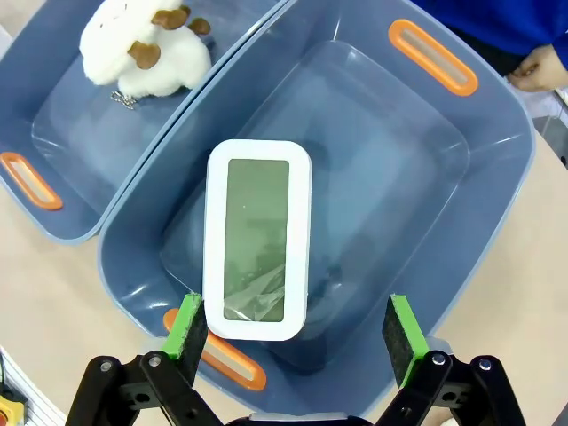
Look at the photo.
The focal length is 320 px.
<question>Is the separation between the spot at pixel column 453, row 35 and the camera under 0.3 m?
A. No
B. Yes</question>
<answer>B.</answer>
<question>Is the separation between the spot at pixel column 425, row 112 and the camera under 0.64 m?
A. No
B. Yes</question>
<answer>B.</answer>
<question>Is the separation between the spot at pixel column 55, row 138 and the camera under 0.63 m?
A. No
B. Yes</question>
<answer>B.</answer>
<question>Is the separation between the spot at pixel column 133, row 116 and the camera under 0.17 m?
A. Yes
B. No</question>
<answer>B.</answer>
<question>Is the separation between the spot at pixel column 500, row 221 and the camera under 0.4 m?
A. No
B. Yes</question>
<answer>B.</answer>
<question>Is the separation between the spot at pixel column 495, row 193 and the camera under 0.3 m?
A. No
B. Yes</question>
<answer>B.</answer>
